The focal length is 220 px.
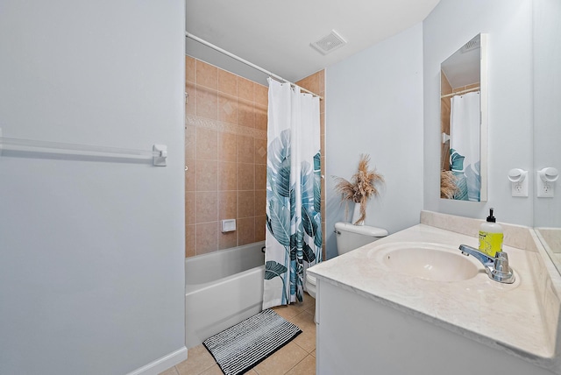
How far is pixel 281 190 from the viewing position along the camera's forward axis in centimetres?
182

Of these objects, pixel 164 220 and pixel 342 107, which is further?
pixel 342 107

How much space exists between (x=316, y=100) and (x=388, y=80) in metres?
0.65

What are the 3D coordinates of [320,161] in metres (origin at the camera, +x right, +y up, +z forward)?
(0.40, 0.26, 2.19)

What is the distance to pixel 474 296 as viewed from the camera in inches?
23.4

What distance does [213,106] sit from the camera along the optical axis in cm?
212

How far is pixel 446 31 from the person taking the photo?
4.53 feet

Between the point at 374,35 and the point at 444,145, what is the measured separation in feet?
3.51

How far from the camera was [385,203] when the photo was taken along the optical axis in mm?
1794

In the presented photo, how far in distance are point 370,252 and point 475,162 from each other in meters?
0.83

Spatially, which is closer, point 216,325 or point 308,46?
point 216,325

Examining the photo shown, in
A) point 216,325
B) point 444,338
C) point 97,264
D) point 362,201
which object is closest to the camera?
point 444,338

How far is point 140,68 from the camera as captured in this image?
1.11 m

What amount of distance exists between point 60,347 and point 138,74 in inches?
51.4

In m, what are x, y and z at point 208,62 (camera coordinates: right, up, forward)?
(-0.69, 1.19, 2.06)

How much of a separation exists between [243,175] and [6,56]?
1.71m

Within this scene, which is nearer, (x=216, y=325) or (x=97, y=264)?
(x=97, y=264)

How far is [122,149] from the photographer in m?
1.04

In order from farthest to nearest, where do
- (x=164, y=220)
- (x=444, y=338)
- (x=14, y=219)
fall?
(x=164, y=220) → (x=14, y=219) → (x=444, y=338)

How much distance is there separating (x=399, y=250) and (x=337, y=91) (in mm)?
1673

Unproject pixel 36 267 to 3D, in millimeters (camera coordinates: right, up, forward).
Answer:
(-1002, -329, 887)

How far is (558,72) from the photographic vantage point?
2.00ft

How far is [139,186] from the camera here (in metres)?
1.12
